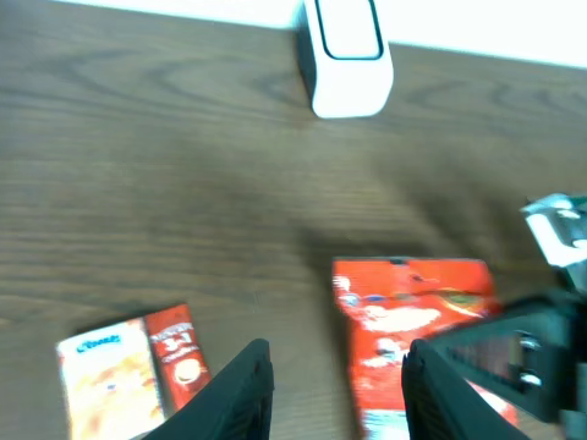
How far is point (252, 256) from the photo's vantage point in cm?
36.4

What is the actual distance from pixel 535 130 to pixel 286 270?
419 millimetres

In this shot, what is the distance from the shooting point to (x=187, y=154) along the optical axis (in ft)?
1.311

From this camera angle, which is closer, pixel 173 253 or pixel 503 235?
pixel 173 253

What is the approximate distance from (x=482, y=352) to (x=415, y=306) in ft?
0.153

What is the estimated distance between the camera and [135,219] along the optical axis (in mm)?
360

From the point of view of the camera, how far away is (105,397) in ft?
0.883

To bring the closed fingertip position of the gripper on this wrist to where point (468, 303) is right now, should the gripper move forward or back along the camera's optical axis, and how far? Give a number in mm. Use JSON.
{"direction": "forward", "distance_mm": 148}

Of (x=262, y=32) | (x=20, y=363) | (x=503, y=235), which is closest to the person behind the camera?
(x=20, y=363)

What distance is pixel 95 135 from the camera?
39.0 cm

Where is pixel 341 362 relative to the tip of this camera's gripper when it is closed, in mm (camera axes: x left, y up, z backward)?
(-33, -88, -241)

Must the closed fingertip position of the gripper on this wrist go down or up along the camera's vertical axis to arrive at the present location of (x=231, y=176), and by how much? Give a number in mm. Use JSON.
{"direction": "up", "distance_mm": 76}

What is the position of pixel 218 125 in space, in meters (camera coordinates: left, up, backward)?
(0.077, 0.098, -0.423)

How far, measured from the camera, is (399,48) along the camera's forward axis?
1.783 feet

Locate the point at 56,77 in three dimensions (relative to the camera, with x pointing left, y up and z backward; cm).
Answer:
(23.0, 13.9, -41.1)

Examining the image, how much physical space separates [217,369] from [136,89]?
0.950ft

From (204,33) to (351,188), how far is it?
25.7 cm

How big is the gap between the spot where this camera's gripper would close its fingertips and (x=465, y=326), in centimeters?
16.6

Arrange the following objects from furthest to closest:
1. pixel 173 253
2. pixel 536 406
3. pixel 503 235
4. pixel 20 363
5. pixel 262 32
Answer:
pixel 262 32, pixel 503 235, pixel 173 253, pixel 20 363, pixel 536 406

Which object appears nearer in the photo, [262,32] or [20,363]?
[20,363]

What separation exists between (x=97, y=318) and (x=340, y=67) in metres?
0.320

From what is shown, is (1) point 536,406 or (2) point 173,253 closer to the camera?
(1) point 536,406

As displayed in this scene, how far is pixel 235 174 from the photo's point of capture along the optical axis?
15.74 inches

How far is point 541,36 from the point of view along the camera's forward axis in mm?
564

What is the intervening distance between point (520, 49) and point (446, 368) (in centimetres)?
67.4

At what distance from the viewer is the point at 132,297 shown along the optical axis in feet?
1.082

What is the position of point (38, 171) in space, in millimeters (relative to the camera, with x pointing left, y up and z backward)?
(218, 42, -364)
